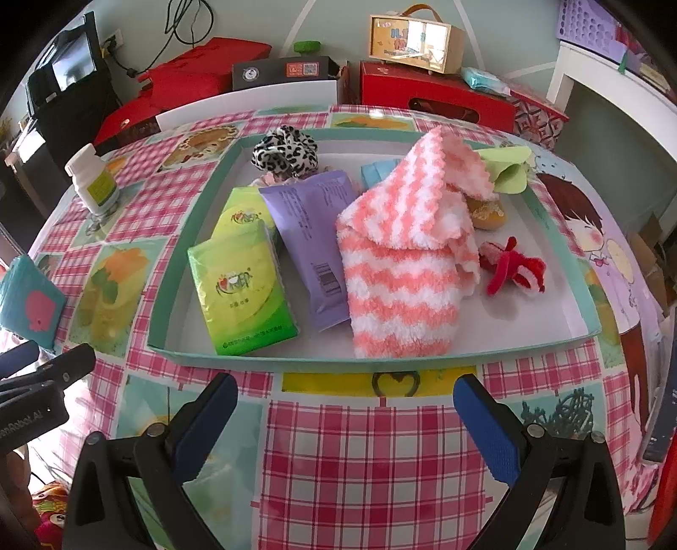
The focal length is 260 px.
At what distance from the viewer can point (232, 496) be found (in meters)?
0.101

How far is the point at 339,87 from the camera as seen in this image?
1.187ft

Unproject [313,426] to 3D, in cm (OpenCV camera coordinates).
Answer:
(-1.6, 6.7, 12.5)

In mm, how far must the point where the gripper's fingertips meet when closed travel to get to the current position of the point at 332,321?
27

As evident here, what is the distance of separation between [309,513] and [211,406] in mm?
80

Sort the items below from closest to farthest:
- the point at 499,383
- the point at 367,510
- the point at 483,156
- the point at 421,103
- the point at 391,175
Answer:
the point at 367,510, the point at 499,383, the point at 391,175, the point at 483,156, the point at 421,103

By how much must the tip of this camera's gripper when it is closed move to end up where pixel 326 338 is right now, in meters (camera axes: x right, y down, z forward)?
(-0.011, -0.014, 0.018)

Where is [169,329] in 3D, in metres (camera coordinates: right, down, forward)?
(-0.109, 0.019, 0.136)

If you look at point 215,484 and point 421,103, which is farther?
point 421,103

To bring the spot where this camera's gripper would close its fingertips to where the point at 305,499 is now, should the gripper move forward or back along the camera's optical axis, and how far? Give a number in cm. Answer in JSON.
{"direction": "back", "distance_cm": 2.6}

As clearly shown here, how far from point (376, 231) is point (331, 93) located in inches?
15.65

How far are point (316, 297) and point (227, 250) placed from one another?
0.175 feet

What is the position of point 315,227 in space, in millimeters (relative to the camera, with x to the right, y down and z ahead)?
(-16, -42, 149)

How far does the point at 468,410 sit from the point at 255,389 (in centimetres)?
10.9

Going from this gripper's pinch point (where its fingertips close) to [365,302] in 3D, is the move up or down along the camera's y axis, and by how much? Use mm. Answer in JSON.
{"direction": "up", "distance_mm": 34}

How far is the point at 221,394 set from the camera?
3.46 inches

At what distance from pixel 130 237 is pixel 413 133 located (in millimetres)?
319

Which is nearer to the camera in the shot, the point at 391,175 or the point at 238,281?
the point at 238,281

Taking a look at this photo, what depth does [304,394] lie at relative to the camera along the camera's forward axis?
0.134 m

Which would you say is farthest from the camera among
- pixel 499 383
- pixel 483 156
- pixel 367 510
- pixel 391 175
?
pixel 483 156

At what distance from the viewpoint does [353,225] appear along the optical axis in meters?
0.144

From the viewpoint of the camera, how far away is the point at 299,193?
0.500 ft

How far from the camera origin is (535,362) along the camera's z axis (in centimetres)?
13.6

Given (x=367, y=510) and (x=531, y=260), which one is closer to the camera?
(x=367, y=510)

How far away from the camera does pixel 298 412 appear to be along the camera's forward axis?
12.8 cm

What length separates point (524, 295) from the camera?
159 millimetres

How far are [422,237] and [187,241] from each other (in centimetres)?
15.7
